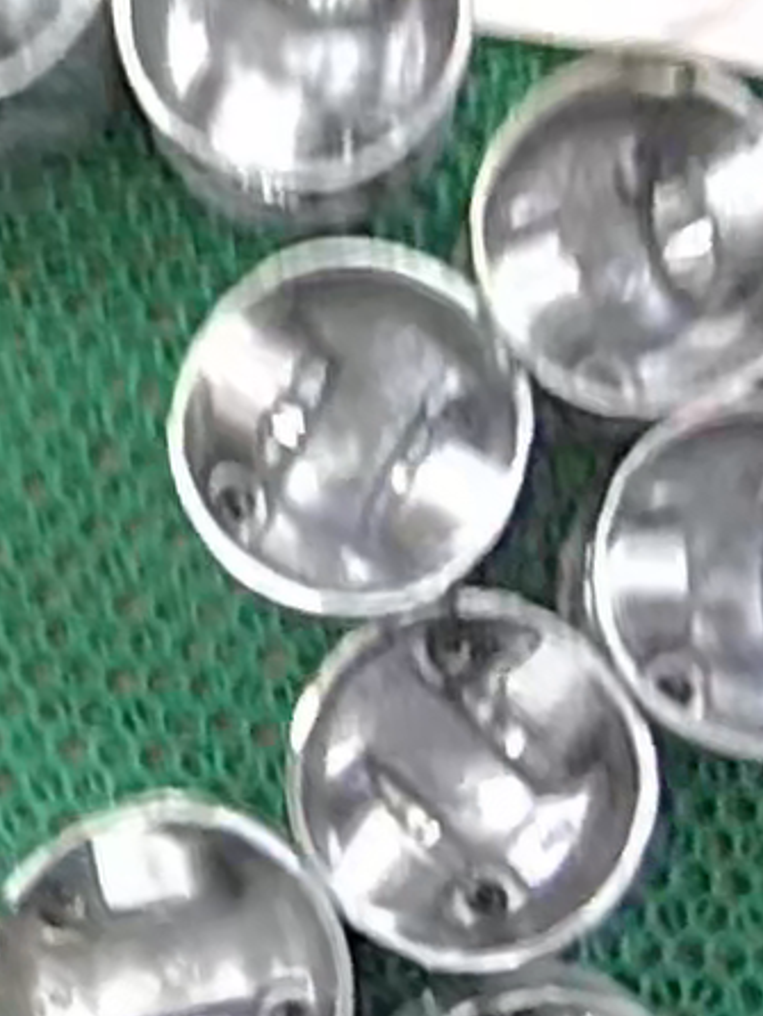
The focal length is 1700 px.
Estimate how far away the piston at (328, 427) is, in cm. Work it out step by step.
Edges: (350, 237), (350, 620)
Physical size ≈ 10.1 cm
Apparent size = 620 − 237 = 383 px
Depth = focal length × physical size ÷ apparent size = 1700 × 10.1 ÷ 383 = 44.8 cm
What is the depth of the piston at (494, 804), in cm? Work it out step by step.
Edges: (473, 587), (473, 975)
Physical size ≈ 10.1 cm
Apparent size = 975 − 587 = 388 px
Depth = focal length × physical size ÷ apparent size = 1700 × 10.1 ÷ 388 = 44.3 cm
